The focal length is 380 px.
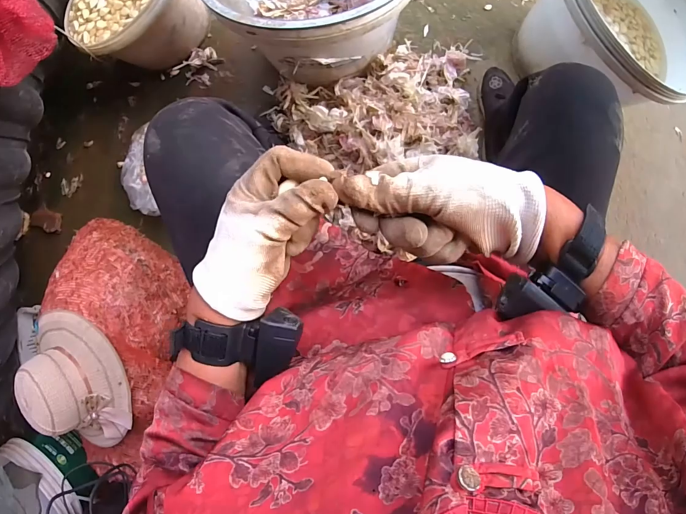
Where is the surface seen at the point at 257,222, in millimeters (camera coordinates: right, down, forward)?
(-60, -25, 265)

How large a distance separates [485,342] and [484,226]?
0.077 meters

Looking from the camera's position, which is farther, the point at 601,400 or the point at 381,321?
the point at 381,321

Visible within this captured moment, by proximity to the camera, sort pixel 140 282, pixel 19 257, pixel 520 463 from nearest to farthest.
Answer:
pixel 520 463, pixel 140 282, pixel 19 257

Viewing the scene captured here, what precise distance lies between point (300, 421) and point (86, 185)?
95.8 cm

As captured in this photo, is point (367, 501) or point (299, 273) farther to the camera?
point (299, 273)

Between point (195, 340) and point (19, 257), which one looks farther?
point (19, 257)

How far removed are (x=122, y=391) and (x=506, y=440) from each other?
68.7 centimetres

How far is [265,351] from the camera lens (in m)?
0.301

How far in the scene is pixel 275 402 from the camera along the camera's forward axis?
23.5 centimetres

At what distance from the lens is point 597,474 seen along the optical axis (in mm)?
129

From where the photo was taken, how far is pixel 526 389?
0.172m

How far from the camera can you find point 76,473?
2.058ft

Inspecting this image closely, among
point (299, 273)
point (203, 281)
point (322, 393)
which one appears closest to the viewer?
point (322, 393)

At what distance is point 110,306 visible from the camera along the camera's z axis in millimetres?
620

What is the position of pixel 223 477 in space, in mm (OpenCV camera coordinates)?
(-71, 130, 190)

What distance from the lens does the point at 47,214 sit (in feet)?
2.657

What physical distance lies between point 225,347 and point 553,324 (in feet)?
0.790

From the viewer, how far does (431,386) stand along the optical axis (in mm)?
203

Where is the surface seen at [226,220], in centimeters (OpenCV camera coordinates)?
(-8.7, -2.9, 27.5)

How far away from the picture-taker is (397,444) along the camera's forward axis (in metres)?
0.175

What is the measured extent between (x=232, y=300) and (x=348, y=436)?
14.3cm

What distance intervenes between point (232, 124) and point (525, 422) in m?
0.363
